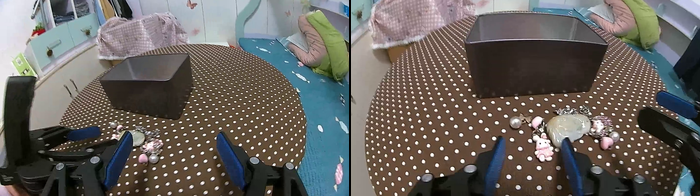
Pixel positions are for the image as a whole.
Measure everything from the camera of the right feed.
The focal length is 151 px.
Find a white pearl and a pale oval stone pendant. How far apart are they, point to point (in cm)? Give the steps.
White pearl: at (515, 122), depth ≈ 13.7 cm
Pale oval stone pendant: at (569, 129), depth ≈ 13.4 cm
Gap in the image plane ≈ 5.0 cm
Depth gap = 13.7 − 13.4 = 0.3 cm
Straight-line distance = √(gap in the image plane² + depth gap²) = √(5.0² + 0.3²) = 5.0 cm
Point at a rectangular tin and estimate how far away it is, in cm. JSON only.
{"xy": [536, 67], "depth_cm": 14.5}
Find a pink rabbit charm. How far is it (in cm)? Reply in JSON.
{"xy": [543, 147], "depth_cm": 12.5}
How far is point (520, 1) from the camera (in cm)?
132.8
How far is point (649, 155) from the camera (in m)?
0.127
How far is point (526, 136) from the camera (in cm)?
13.7
